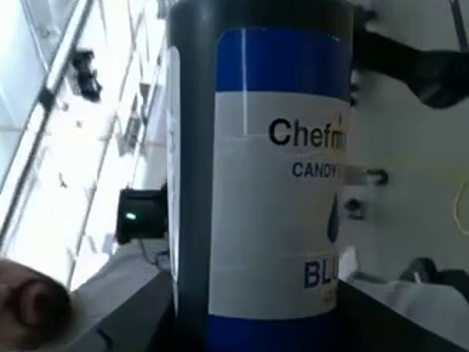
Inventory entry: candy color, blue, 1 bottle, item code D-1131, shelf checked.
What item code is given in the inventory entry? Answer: The item code given is D-1131.
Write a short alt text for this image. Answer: A close-up of a dark container with a white and blue Chefmaster-style label, in front of a blurry, cluttered indoor background.
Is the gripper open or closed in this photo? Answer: It can't be told for certain, because the container in front of the camera hides much of the view.
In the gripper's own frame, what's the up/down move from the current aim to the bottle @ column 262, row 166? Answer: 3.5 cm up
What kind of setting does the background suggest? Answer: It looks like an indoor room or workspace with a bright area on the left and various dark items scattered around.
